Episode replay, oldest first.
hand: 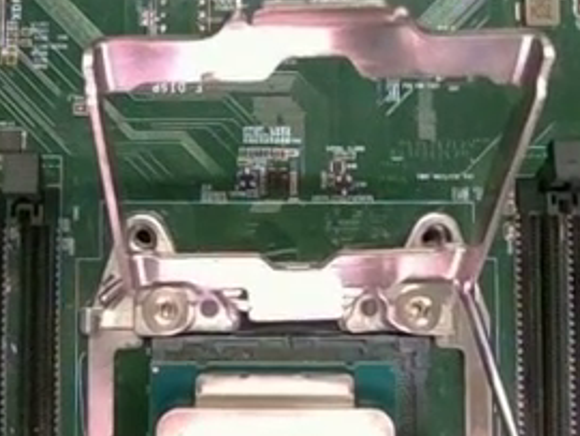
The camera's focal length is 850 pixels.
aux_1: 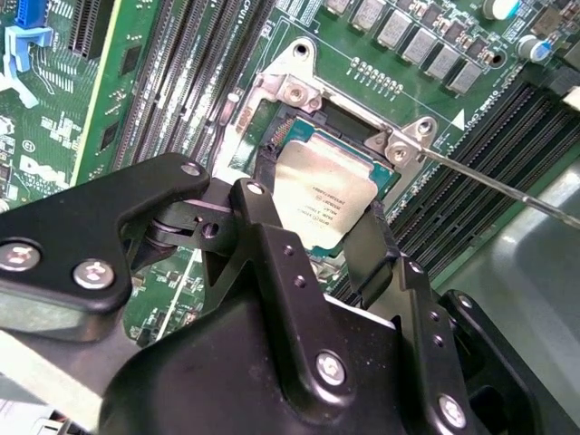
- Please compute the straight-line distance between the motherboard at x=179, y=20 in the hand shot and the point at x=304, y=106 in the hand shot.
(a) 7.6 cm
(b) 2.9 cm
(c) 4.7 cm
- (b)
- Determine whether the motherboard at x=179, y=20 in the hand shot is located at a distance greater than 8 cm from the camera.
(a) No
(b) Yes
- (b)
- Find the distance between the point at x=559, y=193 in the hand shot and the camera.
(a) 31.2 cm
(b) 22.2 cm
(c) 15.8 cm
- (c)
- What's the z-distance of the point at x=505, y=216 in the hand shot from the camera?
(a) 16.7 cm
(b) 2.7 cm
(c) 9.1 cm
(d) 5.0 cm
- (a)
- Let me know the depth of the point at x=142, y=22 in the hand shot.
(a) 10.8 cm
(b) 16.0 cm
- (b)
